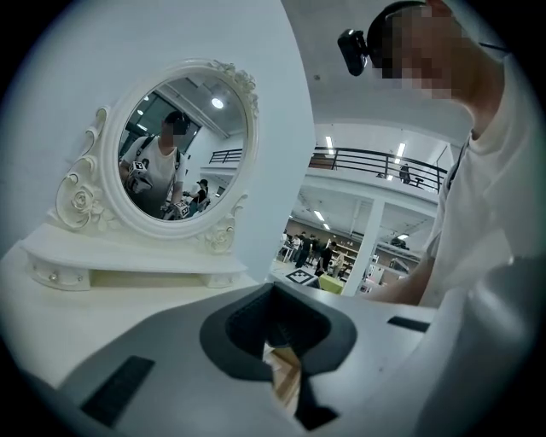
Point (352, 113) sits 2.48 m from the camera.
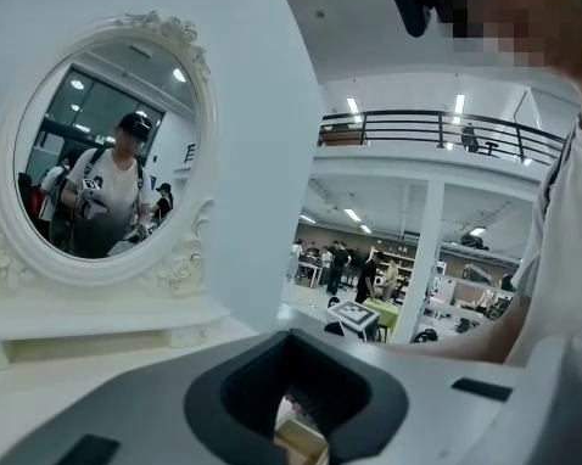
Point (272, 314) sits 0.97 m from the camera.
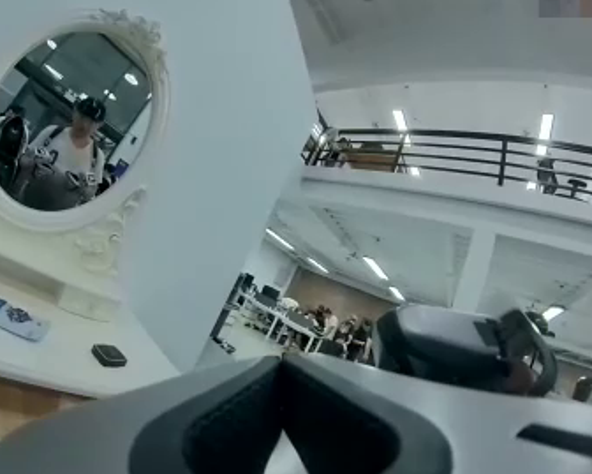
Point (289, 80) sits 1.16 m from the camera.
